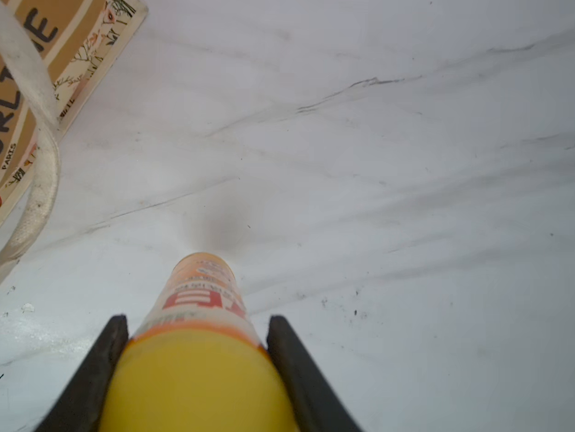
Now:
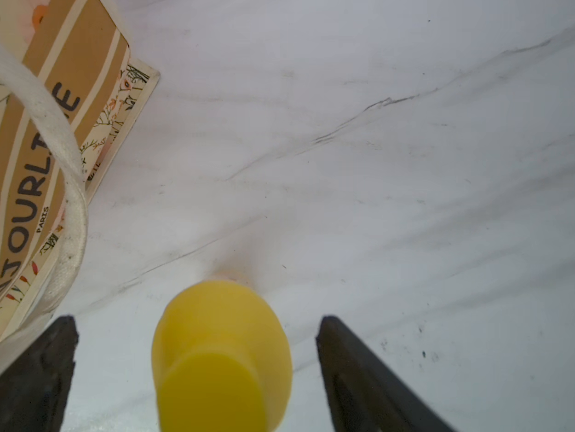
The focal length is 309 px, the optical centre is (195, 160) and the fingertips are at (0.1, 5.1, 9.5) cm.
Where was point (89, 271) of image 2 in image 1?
[57, 211]
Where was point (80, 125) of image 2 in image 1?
[55, 59]
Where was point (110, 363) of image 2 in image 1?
[72, 295]
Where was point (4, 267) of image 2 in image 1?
out of view
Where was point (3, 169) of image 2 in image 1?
out of view
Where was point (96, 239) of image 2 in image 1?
[66, 179]
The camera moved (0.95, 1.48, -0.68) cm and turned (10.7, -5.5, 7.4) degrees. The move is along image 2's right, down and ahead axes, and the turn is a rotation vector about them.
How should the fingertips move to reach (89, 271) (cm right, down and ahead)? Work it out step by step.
Same point in image 1: (57, 211)
Lens distortion: small, but non-square pixels can throw off triangulation
Estimated depth ≈ 32.4 cm
Right of the camera ≈ -11.2 cm
Down from the camera ≈ 10.9 cm
From the fingertips = (right, down, depth) - fingertips = (-11.2, 10.9, 32.4) - (0.1, 5.1, 9.5) = (-11.3, 5.8, 22.9) cm
Would closing now pinch that exact spot? no
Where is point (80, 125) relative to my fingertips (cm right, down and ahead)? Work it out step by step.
Same point in image 1: (55, 59)
Lens distortion: small, but non-square pixels can throw off triangulation
Estimated depth ≈ 26.9 cm
Right of the camera ≈ -10.1 cm
Down from the camera ≈ -2.9 cm
From the fingertips = (right, down, depth) - fingertips = (-10.1, -2.9, 26.9) - (0.1, 5.1, 9.5) = (-10.2, -8.0, 17.4) cm
Would closing now pinch that exact spot? no
